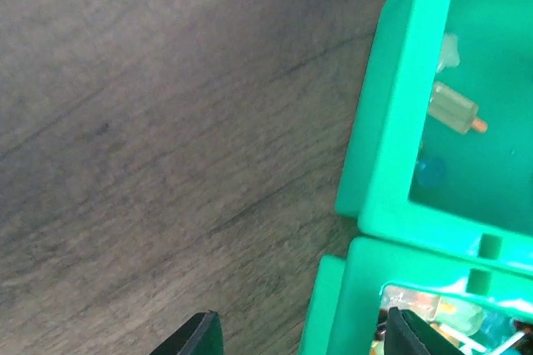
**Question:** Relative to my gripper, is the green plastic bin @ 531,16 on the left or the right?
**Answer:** right

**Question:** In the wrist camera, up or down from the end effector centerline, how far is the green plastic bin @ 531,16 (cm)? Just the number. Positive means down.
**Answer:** -7.1

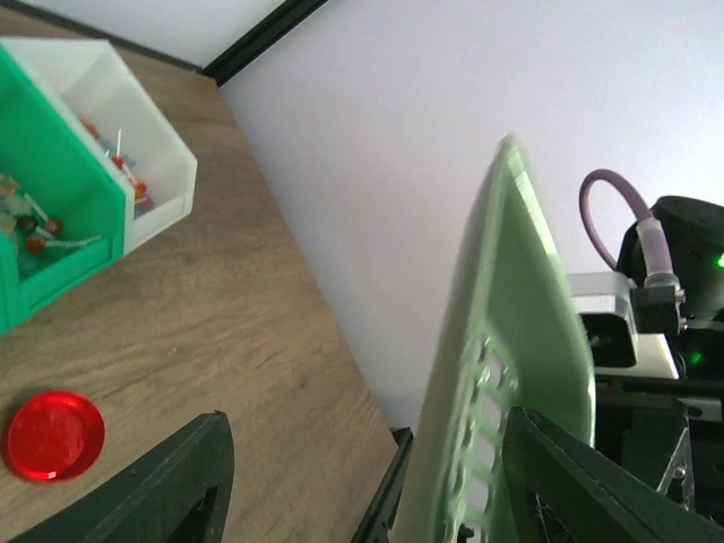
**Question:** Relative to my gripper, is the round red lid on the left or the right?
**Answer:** left

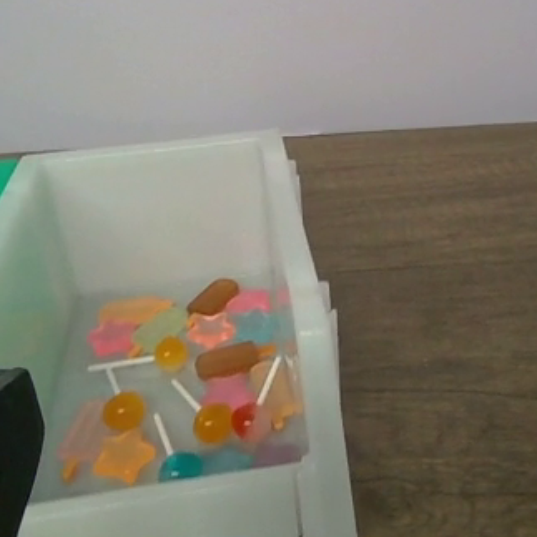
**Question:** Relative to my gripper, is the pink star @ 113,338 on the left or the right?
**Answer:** left

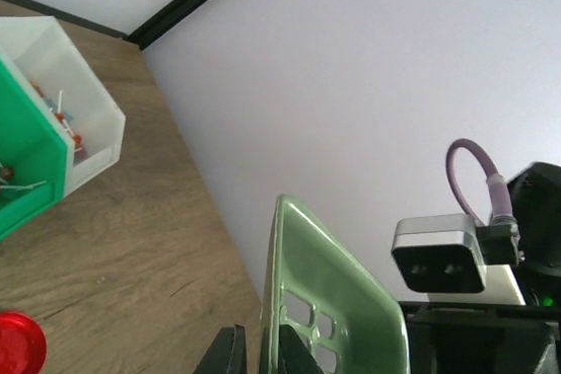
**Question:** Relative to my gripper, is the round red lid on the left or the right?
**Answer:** left

